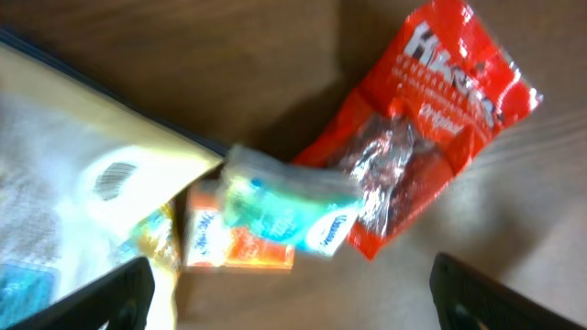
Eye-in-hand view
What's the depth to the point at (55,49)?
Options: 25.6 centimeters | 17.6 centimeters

17.6 centimeters

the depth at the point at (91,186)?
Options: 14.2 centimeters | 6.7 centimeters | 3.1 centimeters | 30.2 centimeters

14.2 centimeters

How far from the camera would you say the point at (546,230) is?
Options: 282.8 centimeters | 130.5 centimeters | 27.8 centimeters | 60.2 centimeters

27.8 centimeters

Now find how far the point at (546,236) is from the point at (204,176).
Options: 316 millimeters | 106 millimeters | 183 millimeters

316 millimeters

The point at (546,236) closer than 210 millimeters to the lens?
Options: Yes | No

No

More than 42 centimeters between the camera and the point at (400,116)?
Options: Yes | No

No

